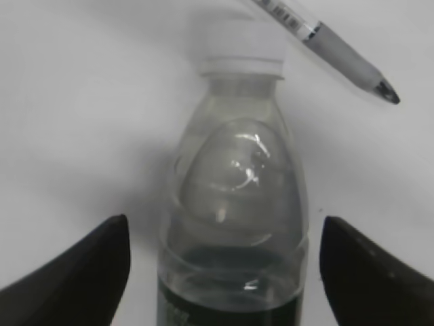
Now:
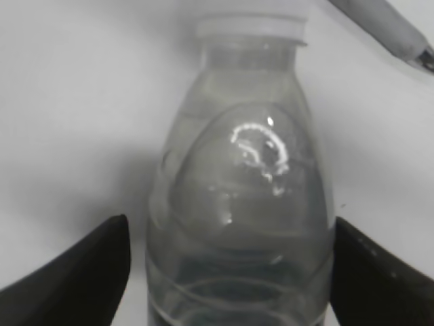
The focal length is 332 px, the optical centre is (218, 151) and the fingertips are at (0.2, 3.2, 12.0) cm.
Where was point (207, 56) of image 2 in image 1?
[210, 85]
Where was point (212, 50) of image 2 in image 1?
[213, 81]
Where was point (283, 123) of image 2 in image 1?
[267, 138]
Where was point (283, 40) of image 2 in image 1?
[266, 75]
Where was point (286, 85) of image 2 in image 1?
[269, 109]
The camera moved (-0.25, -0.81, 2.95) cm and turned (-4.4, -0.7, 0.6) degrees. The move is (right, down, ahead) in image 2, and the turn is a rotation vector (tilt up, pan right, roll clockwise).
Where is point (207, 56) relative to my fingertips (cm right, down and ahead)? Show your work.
Match in image 1: (210, 85)
Lens distortion: small
Corrected for the turn = (210, 85) rotated by (4.4, 0.7, -0.6) degrees = (213, 58)
Parallax in x = 213 - 207 = 6 px, too small to triangulate
Depth by eye ≈ 12.8 cm
Right of the camera = (x - centre x) × depth / focal length = (207 - 218) × 12.8 / 332 = -0.4 cm
Down from the camera = (y - centre y) × depth / focal length = (56 - 151) × 12.8 / 332 = -3.7 cm
From the fingertips = (right, down, depth) - fingertips = (-0.4, -3.7, 12.8) - (0.2, 3.2, 12.0) = (-0.6, -6.9, 0.8) cm
Between the fingers? no
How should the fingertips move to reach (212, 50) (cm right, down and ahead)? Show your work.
Match in image 1: (213, 81)
Lens distortion: small
Corrected for the turn = (213, 81) rotated by (4.4, 0.7, -0.6) degrees = (216, 54)
Parallax in x = 216 - 212 = 4 px, too small to triangulate
Depth by eye ≈ 12.7 cm
Right of the camera = (x - centre x) × depth / focal length = (212 - 218) × 12.7 / 332 = -0.2 cm
Down from the camera = (y - centre y) × depth / focal length = (50 - 151) × 12.7 / 332 = -3.9 cm
From the fingertips = (right, down, depth) - fingertips = (-0.2, -3.9, 12.7) - (0.2, 3.2, 12.0) = (-0.4, -7.1, 0.7) cm
Between the fingers? no
